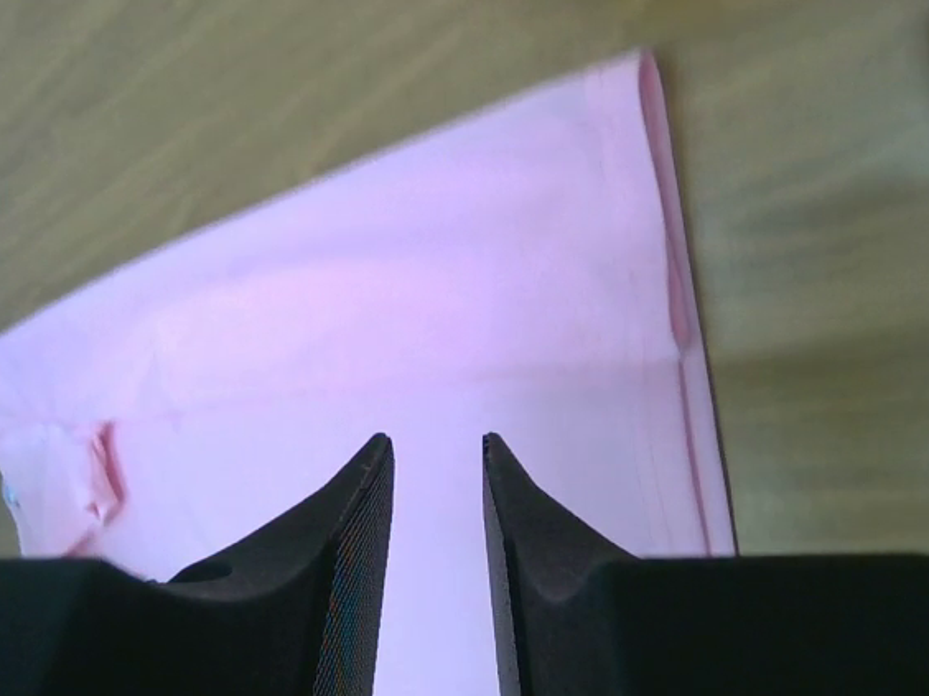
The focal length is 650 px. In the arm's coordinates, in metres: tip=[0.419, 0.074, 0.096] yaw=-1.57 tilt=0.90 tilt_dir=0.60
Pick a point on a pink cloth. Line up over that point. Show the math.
Pink cloth: at (480, 280)
Spot straight below the gripper: (586, 384)
Offset right in the picture: about -0.042 m
Offset up in the picture: about 0.034 m
Picture right, in the arm's axes = (cos(yaw), sin(yaw)) = (cos(-1.57), sin(-1.57)) = (0.001, -1.000)
Picture up, in the arm's axes = (-sin(yaw), cos(yaw)) = (1.000, 0.001)
Move = offset right * picture right + offset up * picture up = -0.042 * (0.001, -1.000) + 0.034 * (1.000, 0.001) = (0.034, 0.042) m
Goal = tip + move = (0.419, 0.074) + (0.034, 0.042) = (0.453, 0.116) m
Length of the move = sqrt(0.034^2 + 0.042^2) = 0.054 m
Already lined up (within 0.02 m)? 0.054 >= 0.02, so no
